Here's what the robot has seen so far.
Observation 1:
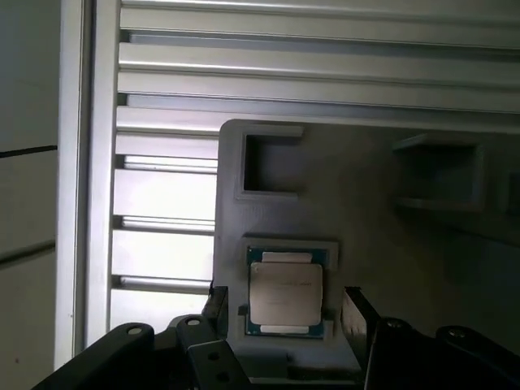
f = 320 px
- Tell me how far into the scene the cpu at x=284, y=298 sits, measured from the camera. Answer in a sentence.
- Its depth is about 187 millimetres.
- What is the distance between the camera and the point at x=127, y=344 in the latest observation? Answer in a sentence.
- It's roughly 92 millimetres from the lens.
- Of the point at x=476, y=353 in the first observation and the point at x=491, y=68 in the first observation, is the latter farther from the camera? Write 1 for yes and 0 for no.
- 1
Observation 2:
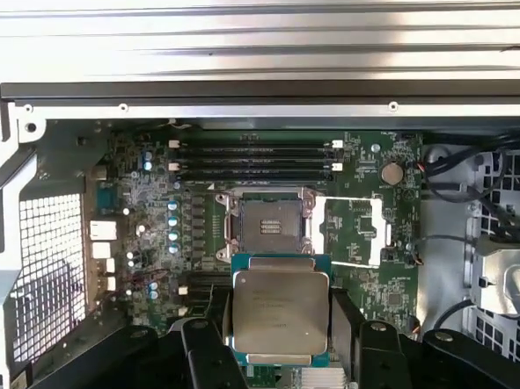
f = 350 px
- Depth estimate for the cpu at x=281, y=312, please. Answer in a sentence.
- I'd estimate 156 millimetres.
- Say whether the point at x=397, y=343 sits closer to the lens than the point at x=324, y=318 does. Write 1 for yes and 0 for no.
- 1
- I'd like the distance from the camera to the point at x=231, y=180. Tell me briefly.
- 326 millimetres from the camera.
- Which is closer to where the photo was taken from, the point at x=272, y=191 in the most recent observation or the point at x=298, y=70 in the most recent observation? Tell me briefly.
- The point at x=298, y=70 in the most recent observation.
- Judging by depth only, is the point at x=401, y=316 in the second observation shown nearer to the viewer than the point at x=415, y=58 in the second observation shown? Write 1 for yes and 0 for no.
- 0
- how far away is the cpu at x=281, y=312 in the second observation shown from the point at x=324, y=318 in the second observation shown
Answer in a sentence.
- I'd say 20 millimetres.
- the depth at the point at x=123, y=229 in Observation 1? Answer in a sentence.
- It's 209 millimetres away.
